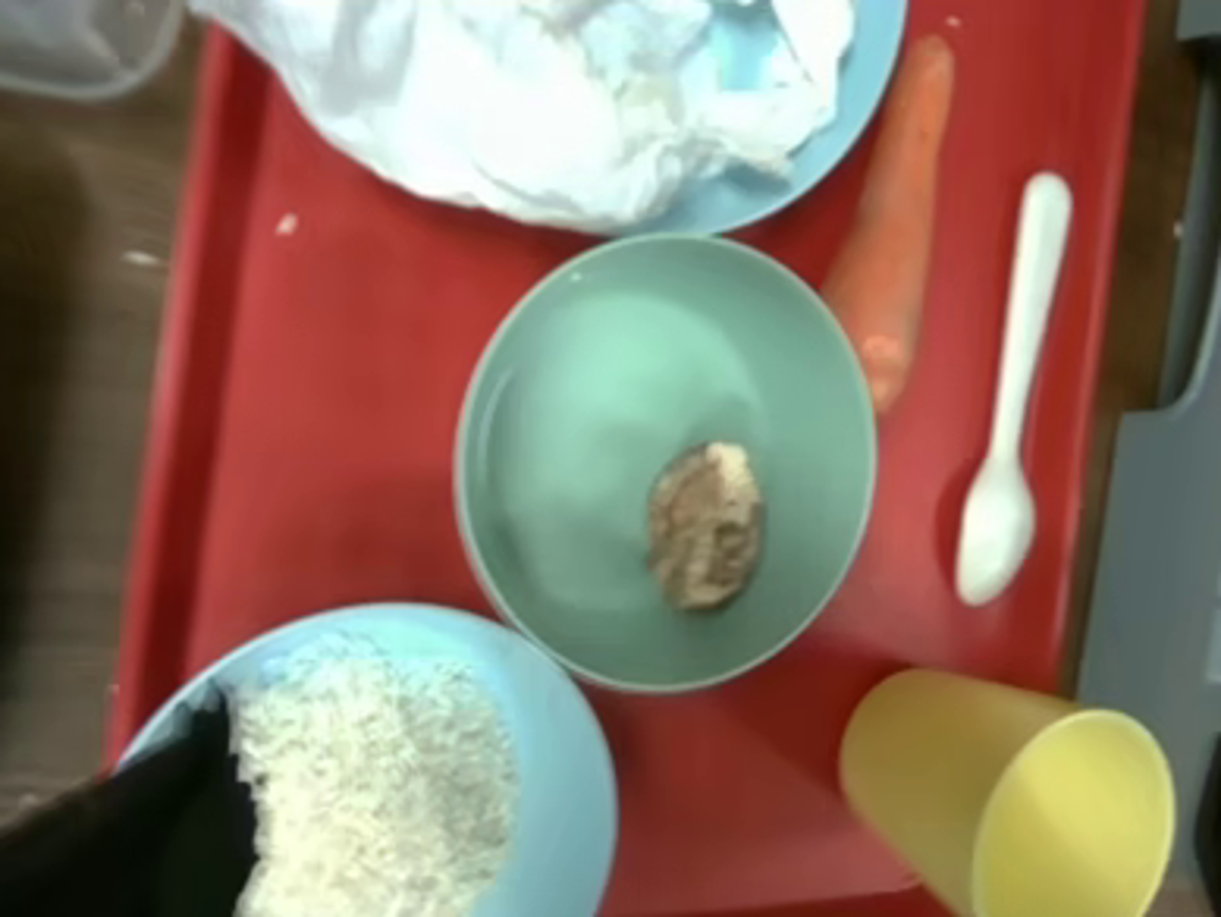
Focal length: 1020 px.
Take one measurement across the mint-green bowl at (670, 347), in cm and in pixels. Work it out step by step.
Actual span: about 12.0 cm
Opposite edges: (665, 237), (665, 689)
Span in the image = 689 - 237 = 452 px
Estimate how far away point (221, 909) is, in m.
0.091
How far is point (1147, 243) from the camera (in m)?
0.404
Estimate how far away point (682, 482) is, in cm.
30.0
